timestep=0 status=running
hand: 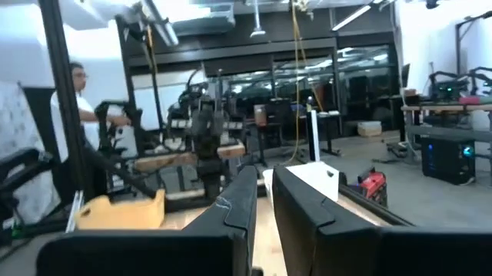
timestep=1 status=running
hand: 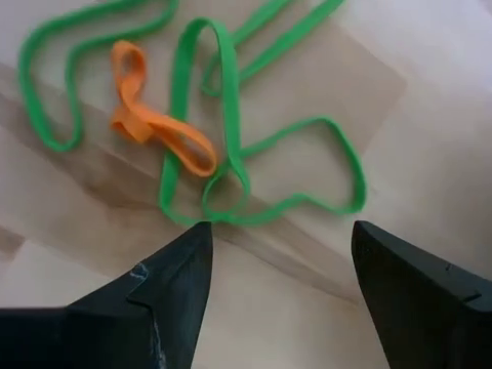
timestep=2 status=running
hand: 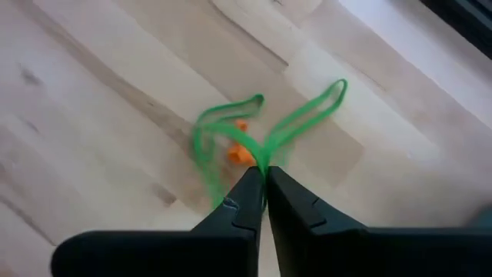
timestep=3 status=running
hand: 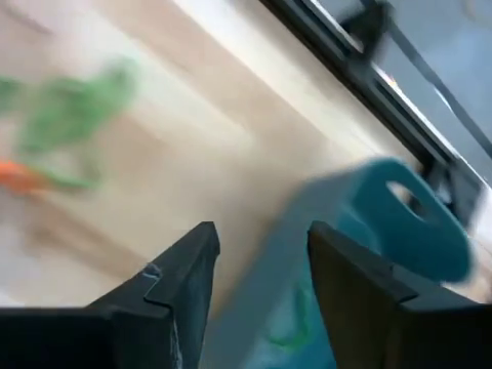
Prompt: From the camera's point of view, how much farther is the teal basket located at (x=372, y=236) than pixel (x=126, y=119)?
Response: 0.09 m

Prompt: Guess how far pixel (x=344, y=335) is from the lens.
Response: 0.08 m

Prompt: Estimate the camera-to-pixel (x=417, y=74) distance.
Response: 1.63 m

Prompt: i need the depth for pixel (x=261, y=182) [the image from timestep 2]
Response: 0.09 m

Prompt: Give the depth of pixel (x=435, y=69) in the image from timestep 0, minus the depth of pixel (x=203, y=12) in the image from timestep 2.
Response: 3.86 m

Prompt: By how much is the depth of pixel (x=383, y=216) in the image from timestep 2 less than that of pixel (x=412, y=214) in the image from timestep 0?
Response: 1.98 m

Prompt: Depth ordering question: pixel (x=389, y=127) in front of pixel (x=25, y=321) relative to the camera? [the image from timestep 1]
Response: Nope

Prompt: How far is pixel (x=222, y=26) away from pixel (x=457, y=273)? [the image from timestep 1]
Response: 0.11 m

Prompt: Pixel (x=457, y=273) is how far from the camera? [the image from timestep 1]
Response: 0.07 m

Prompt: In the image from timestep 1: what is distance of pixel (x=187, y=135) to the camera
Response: 0.12 m

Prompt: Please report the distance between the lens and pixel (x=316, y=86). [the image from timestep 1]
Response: 0.13 m

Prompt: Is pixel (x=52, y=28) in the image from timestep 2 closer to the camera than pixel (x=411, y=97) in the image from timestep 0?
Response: Yep

